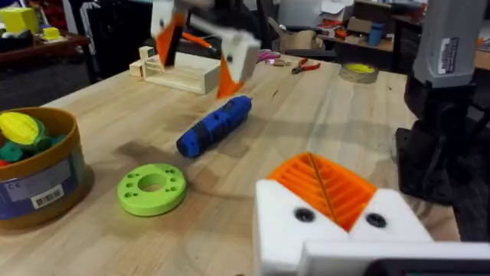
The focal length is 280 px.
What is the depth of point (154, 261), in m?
0.304
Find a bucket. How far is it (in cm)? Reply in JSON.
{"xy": [44, 186], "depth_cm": 30.9}
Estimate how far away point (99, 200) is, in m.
0.373
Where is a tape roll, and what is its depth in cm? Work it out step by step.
Position in the image: (360, 73)
Edge pixels: (341, 68), (376, 77)
Size in pixels = √((376 − 341)² + (77 − 68)²) = 36 px
Actual size ≈ 9.9 cm
Depth = focal length × actual size ÷ size in pixels = 280 × 9.9 ÷ 36 = 77.0 cm
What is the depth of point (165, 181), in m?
0.391
